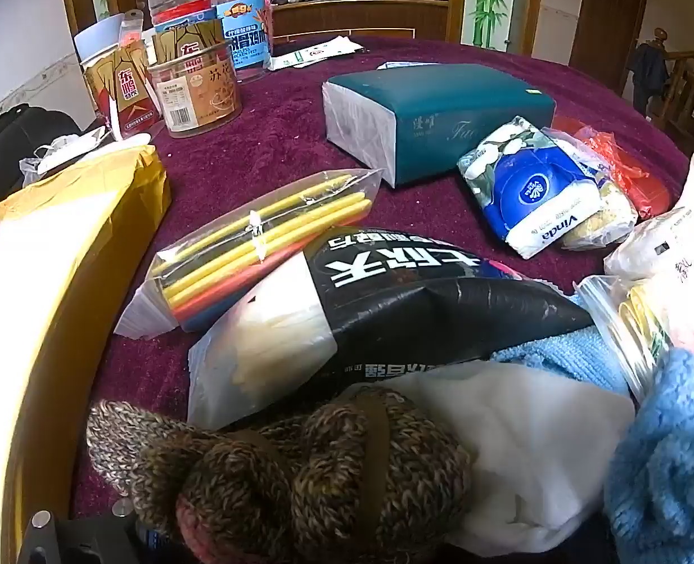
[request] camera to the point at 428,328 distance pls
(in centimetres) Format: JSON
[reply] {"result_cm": 8.2}
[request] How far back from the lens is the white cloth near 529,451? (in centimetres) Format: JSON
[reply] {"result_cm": 6.1}
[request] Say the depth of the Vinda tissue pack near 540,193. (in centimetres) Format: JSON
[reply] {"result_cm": 14.0}
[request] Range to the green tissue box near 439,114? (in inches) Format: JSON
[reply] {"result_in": 6.5}
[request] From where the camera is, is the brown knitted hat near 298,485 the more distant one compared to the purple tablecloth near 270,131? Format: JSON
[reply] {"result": false}
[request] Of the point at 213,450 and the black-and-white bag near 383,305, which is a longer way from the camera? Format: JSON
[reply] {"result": "black-and-white bag near 383,305"}
